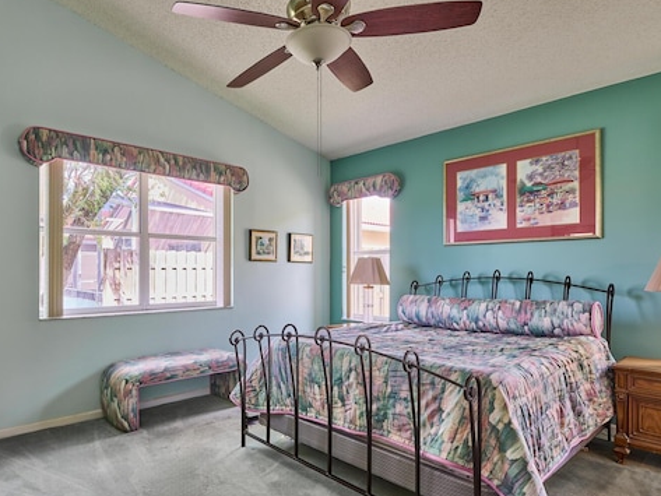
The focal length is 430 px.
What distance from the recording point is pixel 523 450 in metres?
1.73

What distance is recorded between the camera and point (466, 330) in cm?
363

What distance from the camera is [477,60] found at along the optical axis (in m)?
3.36

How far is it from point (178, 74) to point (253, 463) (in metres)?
3.58

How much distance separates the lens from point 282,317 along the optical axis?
502 cm

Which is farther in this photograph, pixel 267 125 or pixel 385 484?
pixel 267 125

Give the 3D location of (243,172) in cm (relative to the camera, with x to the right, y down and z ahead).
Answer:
(-93, -79, 460)

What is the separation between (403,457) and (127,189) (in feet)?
11.0

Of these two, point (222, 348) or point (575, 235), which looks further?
point (222, 348)

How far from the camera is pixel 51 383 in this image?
11.0 ft

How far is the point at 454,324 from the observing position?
3717 millimetres

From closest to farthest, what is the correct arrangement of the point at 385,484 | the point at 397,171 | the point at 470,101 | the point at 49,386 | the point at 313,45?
the point at 313,45 → the point at 385,484 → the point at 49,386 → the point at 470,101 → the point at 397,171

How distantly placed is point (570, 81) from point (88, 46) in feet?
13.0

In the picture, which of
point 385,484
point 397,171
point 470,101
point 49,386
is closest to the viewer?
point 385,484

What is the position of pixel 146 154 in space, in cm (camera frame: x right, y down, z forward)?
(-167, -84, 387)

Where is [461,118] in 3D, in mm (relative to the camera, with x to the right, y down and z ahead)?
(1247, -1231, 4231)

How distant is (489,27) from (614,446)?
9.58 ft

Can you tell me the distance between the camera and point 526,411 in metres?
1.93

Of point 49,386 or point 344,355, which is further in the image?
point 49,386

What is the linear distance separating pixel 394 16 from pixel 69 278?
3.28 m

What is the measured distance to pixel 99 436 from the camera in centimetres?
315

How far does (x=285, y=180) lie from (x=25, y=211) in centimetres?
264

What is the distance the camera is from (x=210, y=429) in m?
3.33
